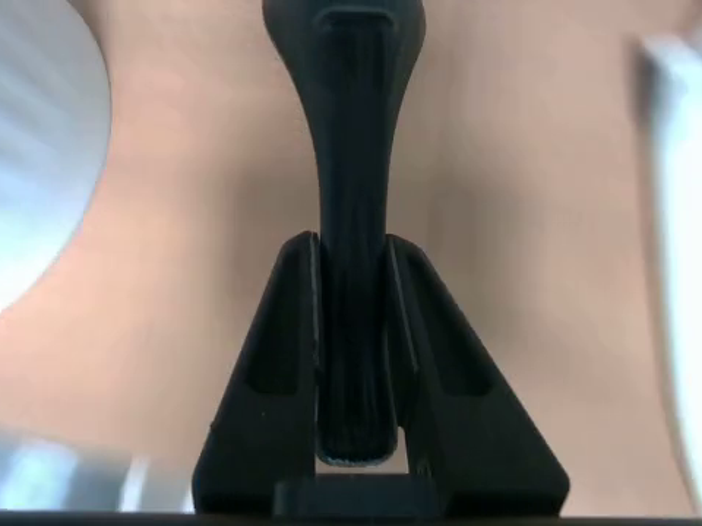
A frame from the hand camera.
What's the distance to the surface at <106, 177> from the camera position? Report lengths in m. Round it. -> 0.22 metres
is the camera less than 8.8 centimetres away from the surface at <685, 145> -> no
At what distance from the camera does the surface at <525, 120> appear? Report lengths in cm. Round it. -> 22 centimetres
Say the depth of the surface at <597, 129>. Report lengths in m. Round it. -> 0.22 metres
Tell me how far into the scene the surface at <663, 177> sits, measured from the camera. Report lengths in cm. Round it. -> 20 centimetres
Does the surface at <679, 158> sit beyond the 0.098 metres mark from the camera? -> yes
